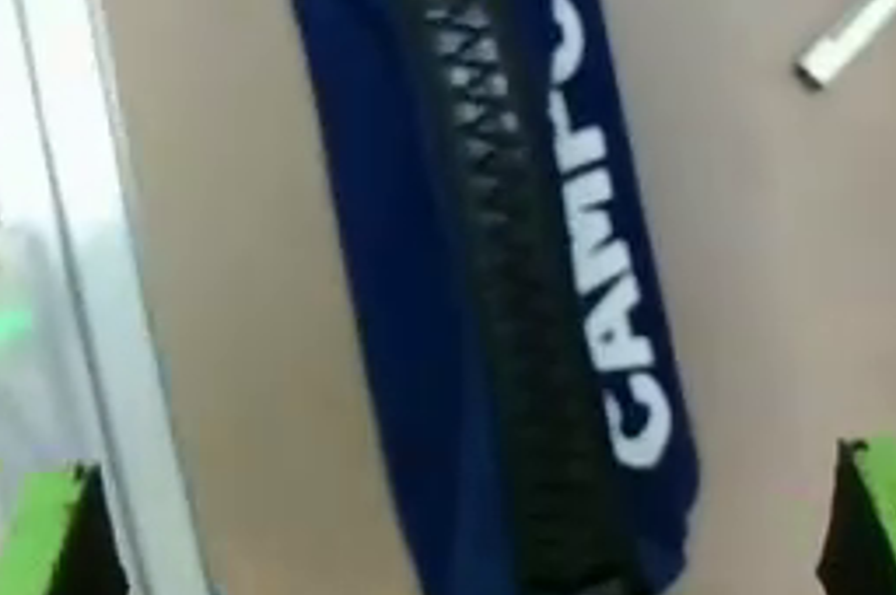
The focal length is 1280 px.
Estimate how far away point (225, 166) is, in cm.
36.2
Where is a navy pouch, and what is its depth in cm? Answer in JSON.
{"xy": [540, 453], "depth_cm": 27.9}
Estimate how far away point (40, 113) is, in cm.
51.4
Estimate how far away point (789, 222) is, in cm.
35.2
